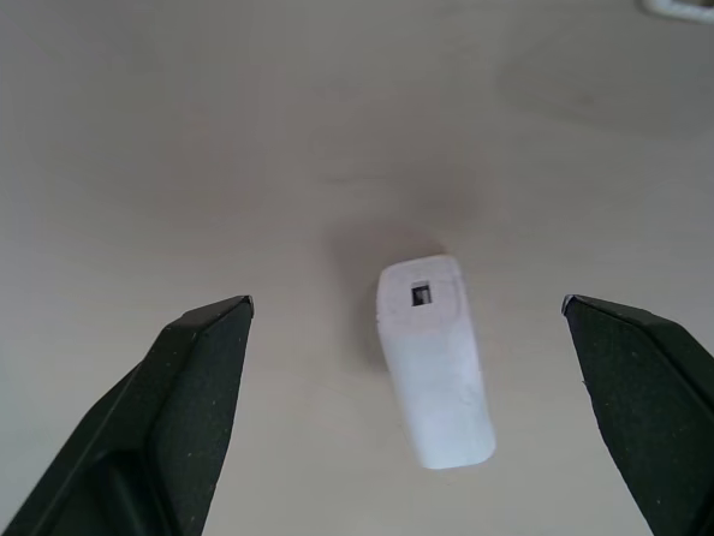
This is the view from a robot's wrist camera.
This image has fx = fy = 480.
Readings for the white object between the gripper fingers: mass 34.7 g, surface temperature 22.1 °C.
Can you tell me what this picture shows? A small white rounded block with a little dark rectangular opening near one end lies on a plain pale surface between two black gripper fingers, with part of another white object at the top right edge.
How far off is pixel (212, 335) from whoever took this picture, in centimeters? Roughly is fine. 8 cm
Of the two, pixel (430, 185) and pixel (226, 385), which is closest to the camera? pixel (226, 385)
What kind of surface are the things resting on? A plain, pale greyish-beige surface
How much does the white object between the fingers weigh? The white object has a mass of 34.7 g.
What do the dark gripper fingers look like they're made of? Black plastic or rubber
